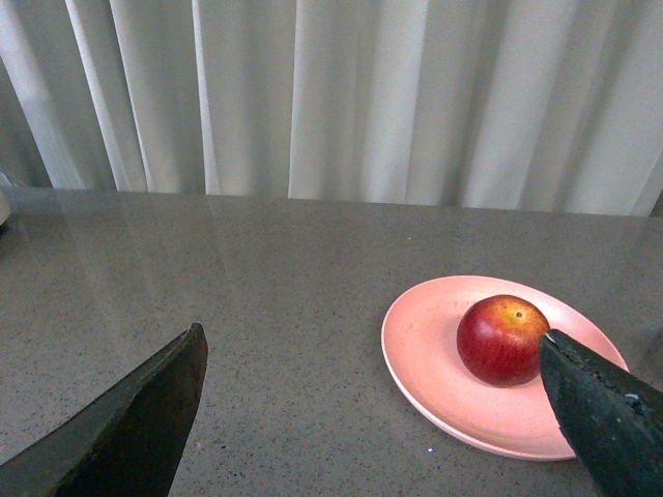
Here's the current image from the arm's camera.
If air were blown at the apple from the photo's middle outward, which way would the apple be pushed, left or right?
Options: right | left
right
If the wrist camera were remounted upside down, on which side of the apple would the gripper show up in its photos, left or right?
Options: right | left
right
